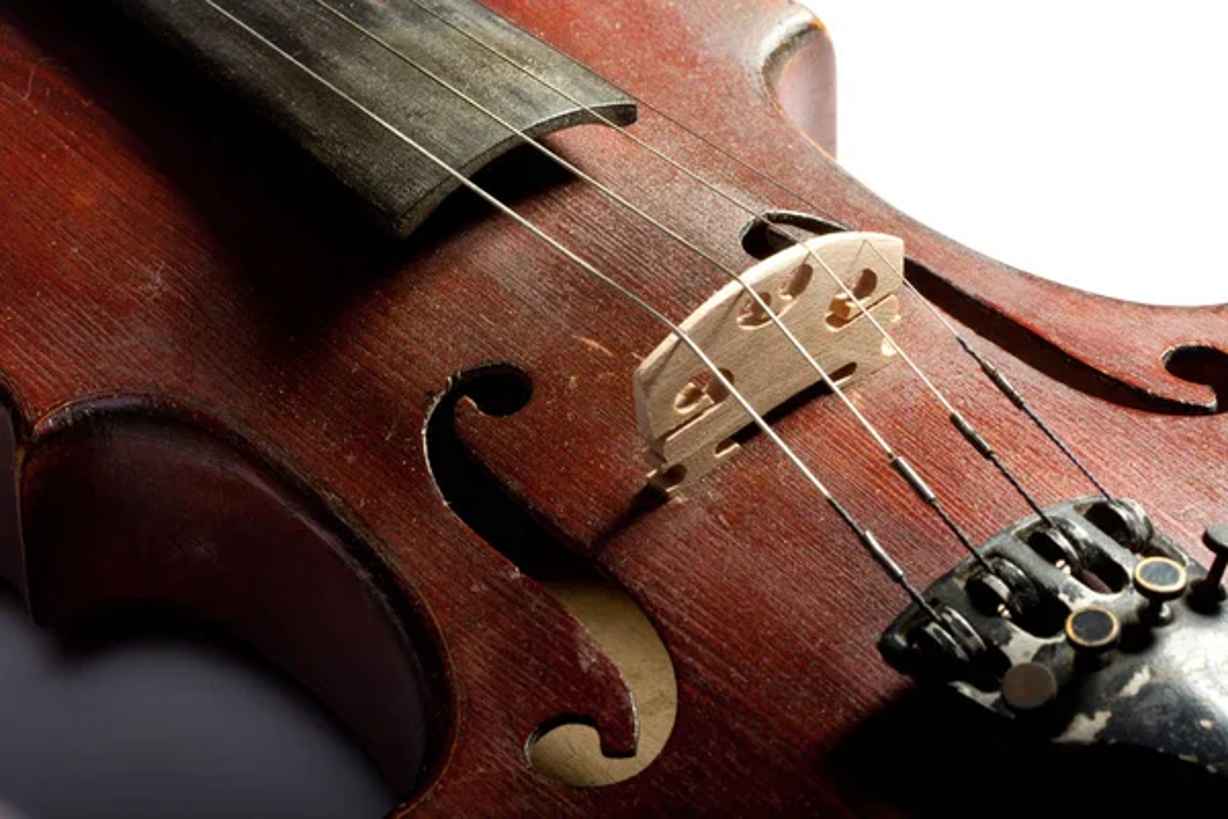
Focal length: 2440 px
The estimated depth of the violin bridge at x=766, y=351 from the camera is 0.306 meters.
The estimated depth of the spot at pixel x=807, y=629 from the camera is 0.293 meters.
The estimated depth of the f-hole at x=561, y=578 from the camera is 0.328 meters.
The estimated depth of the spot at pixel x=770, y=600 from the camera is 0.296 meters.
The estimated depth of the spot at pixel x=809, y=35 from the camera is 0.390 meters.
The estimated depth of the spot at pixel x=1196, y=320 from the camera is 0.331 meters.
